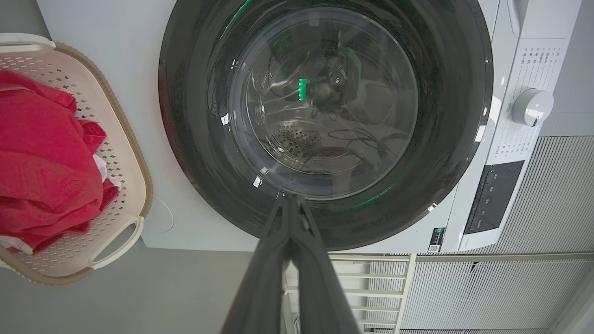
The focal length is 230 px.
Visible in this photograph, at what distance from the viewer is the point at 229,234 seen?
0.461 metres

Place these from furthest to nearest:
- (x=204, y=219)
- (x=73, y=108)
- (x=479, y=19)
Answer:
(x=204, y=219)
(x=73, y=108)
(x=479, y=19)

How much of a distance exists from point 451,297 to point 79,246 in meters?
1.320

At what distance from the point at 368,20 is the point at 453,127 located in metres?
0.176

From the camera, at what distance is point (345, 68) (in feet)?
1.048

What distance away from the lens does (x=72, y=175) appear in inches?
10.48

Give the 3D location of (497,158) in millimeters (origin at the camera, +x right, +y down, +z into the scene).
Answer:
(313, -5, 342)

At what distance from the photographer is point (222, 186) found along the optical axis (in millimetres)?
366

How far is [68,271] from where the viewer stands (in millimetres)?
272

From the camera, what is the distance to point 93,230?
0.338 metres

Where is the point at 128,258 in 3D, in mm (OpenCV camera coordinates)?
(-369, 214, 486)

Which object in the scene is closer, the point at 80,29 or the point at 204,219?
the point at 80,29

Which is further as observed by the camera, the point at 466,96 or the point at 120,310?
the point at 120,310

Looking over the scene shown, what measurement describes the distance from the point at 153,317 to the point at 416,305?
1.092 metres

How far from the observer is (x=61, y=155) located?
0.271 meters

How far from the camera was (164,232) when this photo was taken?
48.2 centimetres

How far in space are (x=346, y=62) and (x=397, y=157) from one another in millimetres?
157

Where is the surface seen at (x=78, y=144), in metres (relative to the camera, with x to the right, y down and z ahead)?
(-0.297, -0.024, 0.297)

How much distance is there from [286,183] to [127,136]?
0.891 feet

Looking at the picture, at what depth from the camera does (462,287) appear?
962 millimetres

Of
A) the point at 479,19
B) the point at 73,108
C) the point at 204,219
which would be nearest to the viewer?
the point at 479,19

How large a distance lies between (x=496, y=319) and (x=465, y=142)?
130.2 cm

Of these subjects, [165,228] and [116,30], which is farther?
[165,228]
